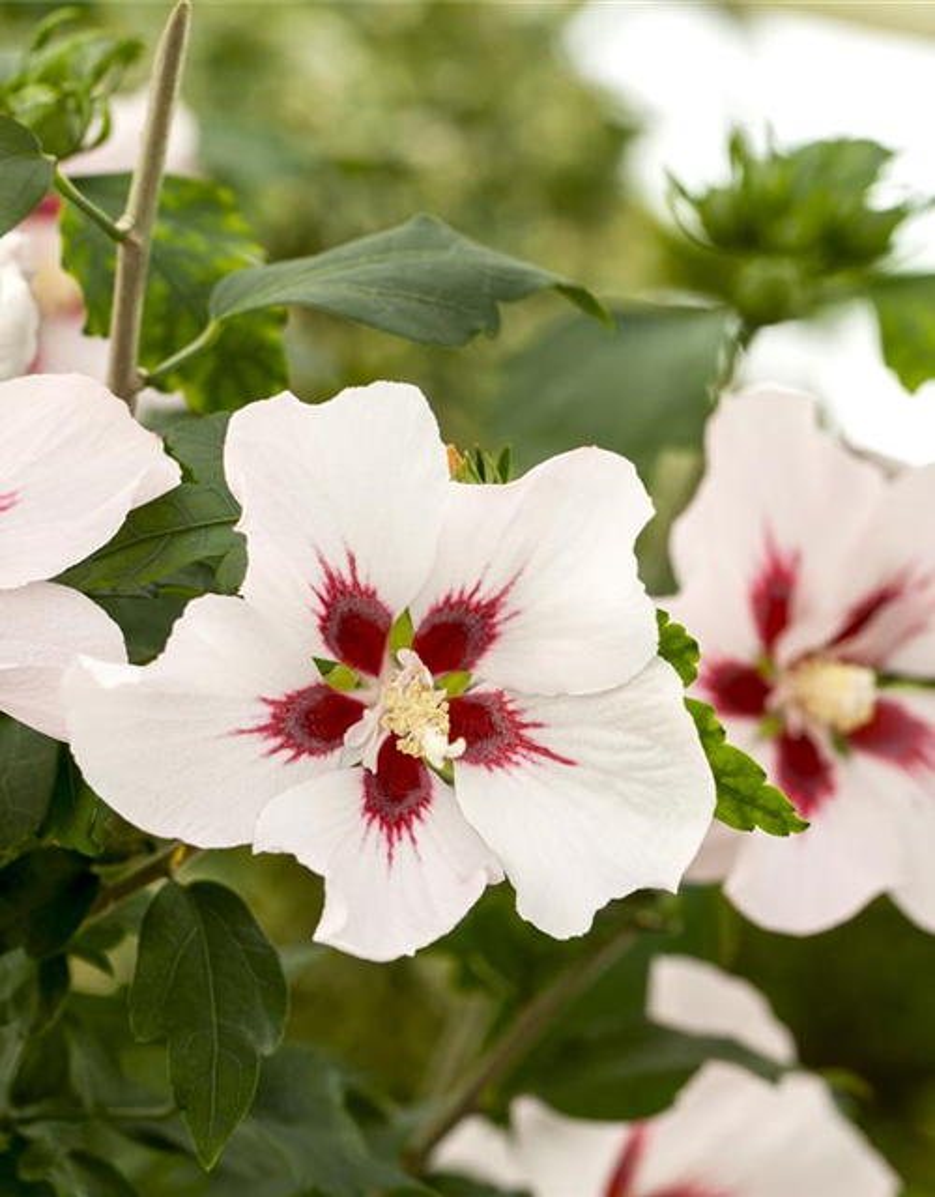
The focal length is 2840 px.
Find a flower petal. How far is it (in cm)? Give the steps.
Location: (341, 511)
Opposite edges: (341, 395), (345, 661)
Size in the image = sqrt((345 - 341)^2 + (661 - 395)^2) = 266 px
Physical size ≈ 3.9 cm
Depth = focal length * physical size / size in the image = 2840 * 3.9 / 266 = 41.6 cm
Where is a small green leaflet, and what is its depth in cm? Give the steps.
Location: (402, 283)
Opposite edges: (219, 283), (601, 305)
Size in the image = sqrt((601 - 219)^2 + (305 - 283)^2) = 383 px
Physical size ≈ 6.5 cm
Depth = focal length * physical size / size in the image = 2840 * 6.5 / 383 = 48.2 cm
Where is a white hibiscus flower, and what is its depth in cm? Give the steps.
Location: (399, 737)
Opposite edges: (73, 670), (707, 771)
Size in the image = sqrt((707 - 73)^2 + (771 - 670)^2) = 642 px
Physical size ≈ 9.4 cm
Depth = focal length * physical size / size in the image = 2840 * 9.4 / 642 = 41.6 cm
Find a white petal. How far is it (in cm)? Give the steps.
Location: (195, 724)
Opposite edges: (103, 797), (302, 640)
Size in the image = sqrt((302 - 103)^2 + (797 - 640)^2) = 253 px
Physical size ≈ 3.6 cm
Depth = focal length * physical size / size in the image = 2840 * 3.6 / 253 = 40.4 cm
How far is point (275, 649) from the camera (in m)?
0.42
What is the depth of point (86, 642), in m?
0.41
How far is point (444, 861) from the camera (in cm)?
41.8
